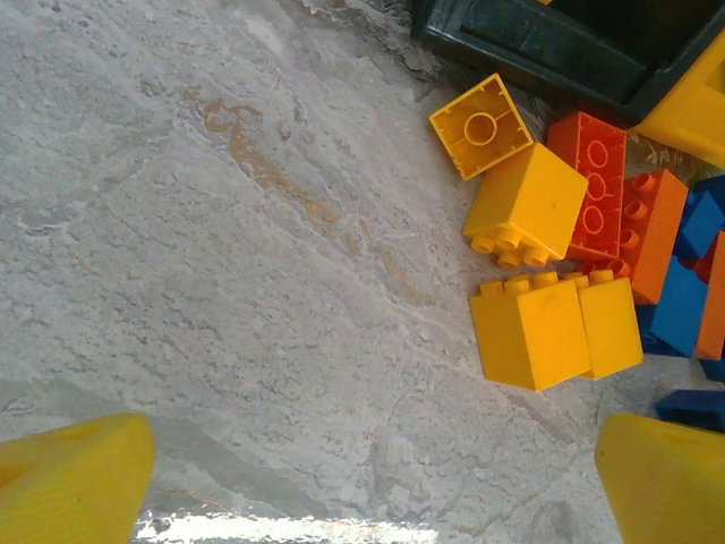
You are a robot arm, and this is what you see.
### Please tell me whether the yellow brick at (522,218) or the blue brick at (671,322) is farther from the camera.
Depth comparison of the yellow brick at (522,218) and the blue brick at (671,322): the farther is the blue brick.

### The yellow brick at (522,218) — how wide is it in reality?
The true width of the yellow brick at (522,218) is 0.043 m.

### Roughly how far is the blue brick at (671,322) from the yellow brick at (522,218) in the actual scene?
Taking depth into account, the blue brick at (671,322) and the yellow brick at (522,218) are 0.097 m apart.

